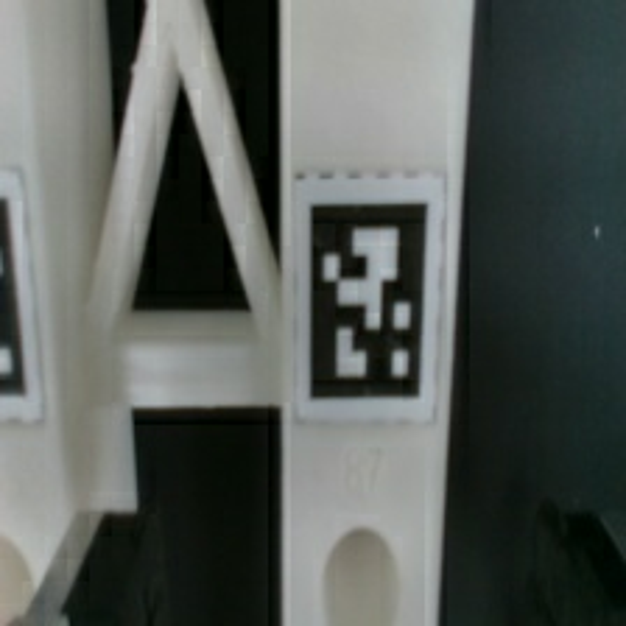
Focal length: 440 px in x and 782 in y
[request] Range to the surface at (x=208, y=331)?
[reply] Depth: 8.9 cm.
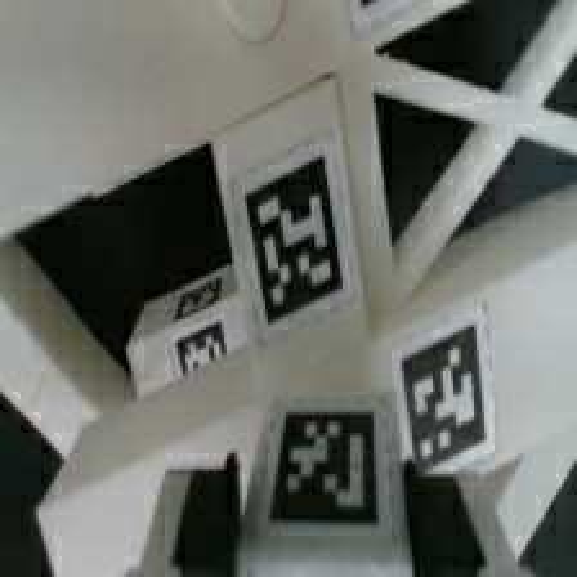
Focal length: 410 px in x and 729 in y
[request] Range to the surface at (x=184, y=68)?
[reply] Depth: 9.6 cm.
